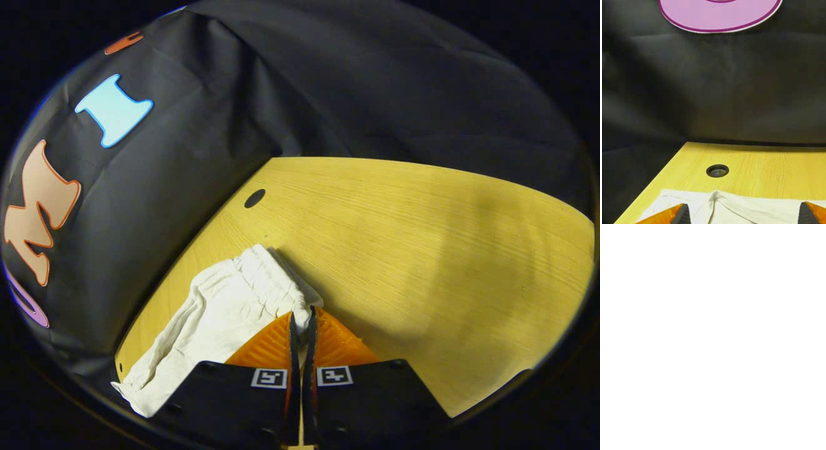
(1) The spot at (605, 109) and the spot at (817, 43): which one is nearer to the camera?
Solution: The spot at (817, 43).
(2) Less than 70 cm from the camera: is that where the spot at (694, 202) is? Yes or no?
Solution: Yes.
(3) How far from the camera would you say the spot at (759, 51) is?
Solution: 42.0 cm.
(4) depth of the spot at (727, 207)
Solution: 31.3 cm.
(5) Tell me the distance from the viewpoint to the spot at (775, 219).
Solution: 28.4 cm.
